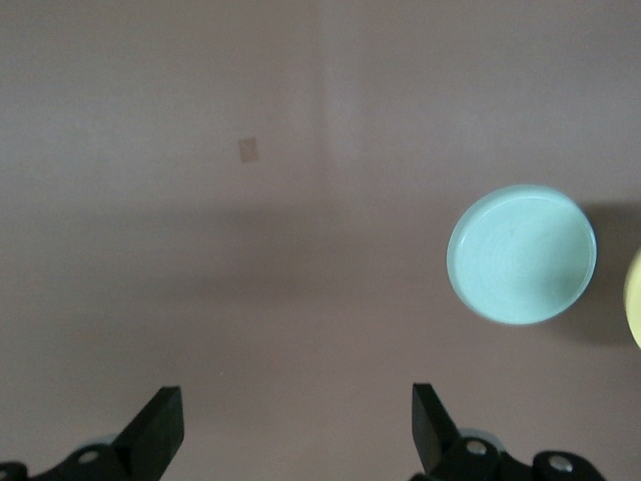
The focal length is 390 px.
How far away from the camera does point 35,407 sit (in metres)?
0.604

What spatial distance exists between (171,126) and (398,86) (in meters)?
0.288

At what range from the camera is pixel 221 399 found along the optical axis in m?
0.571

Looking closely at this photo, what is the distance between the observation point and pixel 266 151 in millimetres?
492

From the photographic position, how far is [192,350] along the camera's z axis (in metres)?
0.559

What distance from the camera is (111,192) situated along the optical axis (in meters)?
0.521

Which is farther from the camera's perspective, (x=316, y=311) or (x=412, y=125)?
(x=316, y=311)

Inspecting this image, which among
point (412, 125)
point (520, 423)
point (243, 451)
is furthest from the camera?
point (243, 451)

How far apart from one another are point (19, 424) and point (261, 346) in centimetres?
42.6

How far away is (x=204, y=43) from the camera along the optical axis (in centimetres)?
47.2

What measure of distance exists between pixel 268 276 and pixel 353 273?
0.113m

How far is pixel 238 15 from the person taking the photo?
46.2cm

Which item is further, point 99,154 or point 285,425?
point 285,425

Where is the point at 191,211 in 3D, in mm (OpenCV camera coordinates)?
(-176, -44, 516)

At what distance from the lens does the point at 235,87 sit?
0.479 metres

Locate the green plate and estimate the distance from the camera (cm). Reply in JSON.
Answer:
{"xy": [521, 255], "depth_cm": 47.9}

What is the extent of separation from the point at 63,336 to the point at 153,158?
0.306 meters

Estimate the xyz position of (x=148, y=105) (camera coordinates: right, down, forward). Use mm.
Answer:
(-224, -178, 493)
